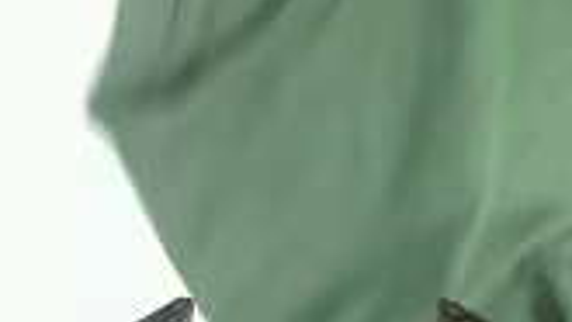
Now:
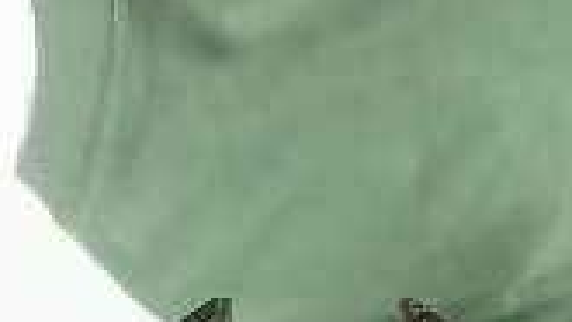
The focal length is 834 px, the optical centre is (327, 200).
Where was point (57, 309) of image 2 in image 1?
[20, 252]
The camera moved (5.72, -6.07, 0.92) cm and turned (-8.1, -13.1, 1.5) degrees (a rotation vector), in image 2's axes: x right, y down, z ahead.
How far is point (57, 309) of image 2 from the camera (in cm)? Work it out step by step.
Same point in image 1: (20, 252)
Lens distortion: small
With the camera's turn undone = (20, 252) rotated by (8.1, 13.1, -1.5) degrees = (223, 139)
Disparity in y = 139 - 309 = -170 px
Pixels from centre = 139 - 200 = -61 px
Depth = (focal length × move down - pixels from centre × move ahead) / disparity = (834 × (-6.07) - (-61) × 0.92) / (-170) = (-5062.38 - (-56.12)) / (-170) = -5006.26 / (-170) = 29.4 cm
